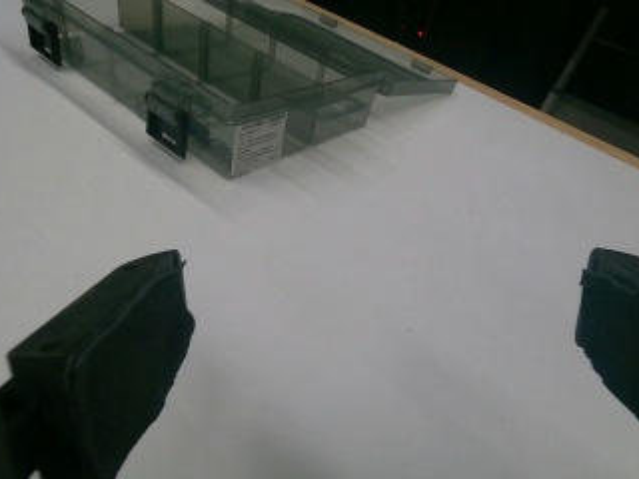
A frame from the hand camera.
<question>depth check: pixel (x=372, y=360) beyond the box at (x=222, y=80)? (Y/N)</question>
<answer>N.</answer>
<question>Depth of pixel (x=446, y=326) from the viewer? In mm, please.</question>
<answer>Approx. 179 millimetres.</answer>
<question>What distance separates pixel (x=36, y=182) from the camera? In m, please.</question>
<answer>Approx. 0.193 metres.</answer>
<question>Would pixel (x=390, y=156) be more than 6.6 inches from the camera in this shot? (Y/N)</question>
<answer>Y.</answer>
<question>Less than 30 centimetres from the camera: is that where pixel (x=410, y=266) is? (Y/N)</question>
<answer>Y.</answer>
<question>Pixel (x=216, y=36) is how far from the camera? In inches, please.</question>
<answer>Approx. 10.6 inches.</answer>
